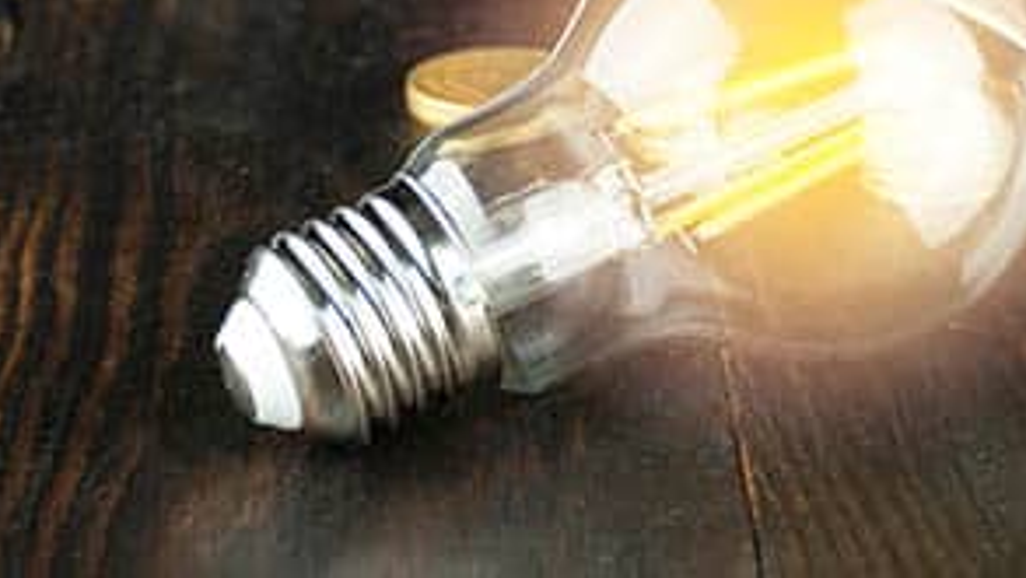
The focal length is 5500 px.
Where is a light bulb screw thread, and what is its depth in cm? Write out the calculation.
Position in the image: (362, 313)
Edge pixels: (239, 401), (481, 222)
Span in pixels = √((481 - 239)² + (401 - 222)²) = 301 px
Physical span ≈ 2.6 cm
Distance = focal length · physical span / span in pixels = 5500 · 2.6 / 301 = 47.5 cm
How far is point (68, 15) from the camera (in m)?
0.582
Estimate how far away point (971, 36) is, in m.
0.492
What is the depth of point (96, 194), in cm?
53.3
